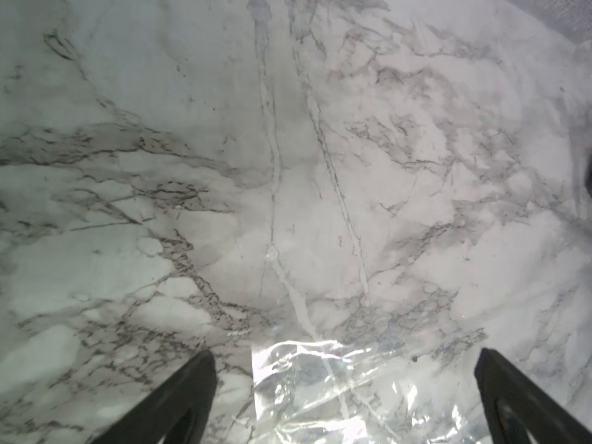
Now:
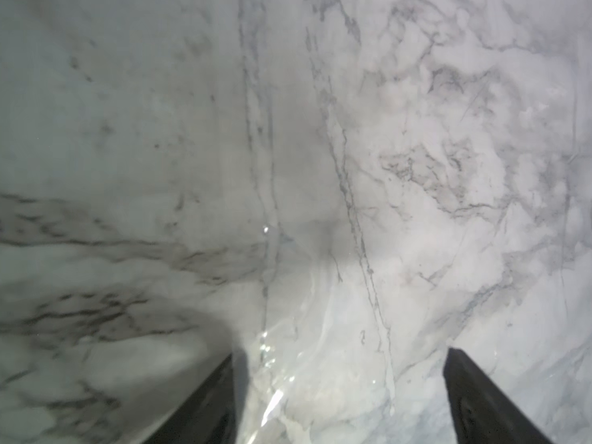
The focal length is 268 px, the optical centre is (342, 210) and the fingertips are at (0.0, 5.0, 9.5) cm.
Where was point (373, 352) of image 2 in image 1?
[349, 254]
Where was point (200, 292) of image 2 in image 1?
[236, 191]
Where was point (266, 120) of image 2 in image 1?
[271, 98]
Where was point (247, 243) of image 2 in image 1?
[262, 166]
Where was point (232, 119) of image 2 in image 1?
[252, 97]
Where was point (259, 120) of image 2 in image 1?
[267, 97]
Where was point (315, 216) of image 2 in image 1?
[302, 155]
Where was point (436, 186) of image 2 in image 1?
[388, 144]
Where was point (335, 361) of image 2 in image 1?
[321, 253]
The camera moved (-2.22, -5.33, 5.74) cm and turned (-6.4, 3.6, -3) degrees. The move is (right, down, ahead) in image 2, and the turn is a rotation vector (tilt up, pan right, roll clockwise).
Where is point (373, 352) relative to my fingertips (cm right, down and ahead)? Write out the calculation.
In image 1: (349, 254)
Lens distortion: small
Corrected for the turn = (349, 254) rotated by (6.4, -3.6, 3) degrees = (331, 224)
Parallax in y = 224 - 352 = -128 px
Pixels from centre = 224 - 210 = 14 px
Depth = (focal length * move down - pixels from centre * move ahead) / parallax = (268 * (-5.33) - 14 * 5.74) / (-128) = (-1428.44 - 80.36) / (-128) = -1508.8 / (-128) = 11.8 cm
Right of the camera ~ 1.4 cm
Down from the camera ~ 5.9 cm
From the fingertips = (right, down, depth) - fingertips = (1.4, 5.9, 11.8) - (0.0, 5.0, 9.5) = (1.4, 0.9, 2.3) cm
Between the fingers? no
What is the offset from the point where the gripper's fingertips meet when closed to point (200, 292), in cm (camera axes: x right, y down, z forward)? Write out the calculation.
In image 1: (236, 191)
Lens distortion: small
Corrected for the turn = (236, 191) rotated by (6.4, -3.6, 3) degrees = (216, 153)
Parallax in y = 153 - 292 = -139 px
Pixels from centre = 153 - 210 = -57 px
Depth = (focal length * move down - pixels from centre * move ahead) / parallax = (268 * (-5.33) - (-57) * 5.74) / (-139) = (-1428.44 - (-327.18)) / (-139) = -1101.26 / (-139) = 7.9 cm
Right of the camera = (x - centre x) * depth / focal length = (200 - 342) * 7.9 / 268 = -4.2 cm
Down from the camera = (y - centre y) * depth / focal length = (292 - 210) * 7.9 / 268 = 2.4 cm
From the fingertips = (right, down, depth) - fingertips = (-4.2, 2.4, 7.9) - (0.0, 5.0, 9.5) = (-4.2, -2.6, -1.6) cm
Between the fingers? no
